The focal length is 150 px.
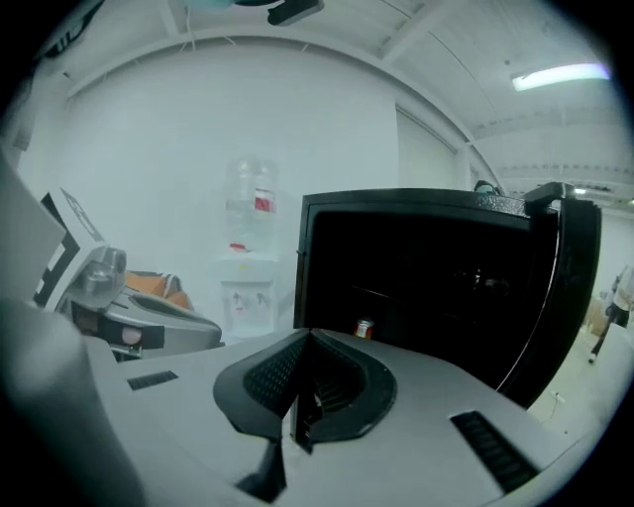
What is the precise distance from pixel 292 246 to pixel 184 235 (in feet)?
2.337

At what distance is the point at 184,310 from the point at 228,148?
3.435 feet

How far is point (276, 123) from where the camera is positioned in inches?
31.68

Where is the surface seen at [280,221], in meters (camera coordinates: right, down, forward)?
(-0.230, -0.214, 0.944)

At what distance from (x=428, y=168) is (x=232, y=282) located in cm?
241.8

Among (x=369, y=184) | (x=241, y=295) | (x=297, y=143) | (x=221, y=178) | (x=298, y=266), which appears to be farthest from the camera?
(x=369, y=184)

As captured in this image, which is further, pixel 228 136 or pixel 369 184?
pixel 369 184

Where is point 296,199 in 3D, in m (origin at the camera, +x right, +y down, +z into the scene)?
(-0.130, -0.364, 0.953)

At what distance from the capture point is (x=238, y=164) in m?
0.611

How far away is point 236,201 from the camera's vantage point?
2.024 ft

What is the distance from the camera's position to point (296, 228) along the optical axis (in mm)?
986

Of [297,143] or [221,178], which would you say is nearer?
[221,178]

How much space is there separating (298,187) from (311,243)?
0.802 m

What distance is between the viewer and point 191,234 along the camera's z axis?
0.772 metres

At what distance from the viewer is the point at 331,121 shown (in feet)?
2.995

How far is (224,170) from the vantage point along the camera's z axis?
76.8cm

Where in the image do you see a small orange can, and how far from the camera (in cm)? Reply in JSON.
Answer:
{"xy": [366, 328], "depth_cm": 43.2}

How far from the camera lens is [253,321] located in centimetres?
70.2
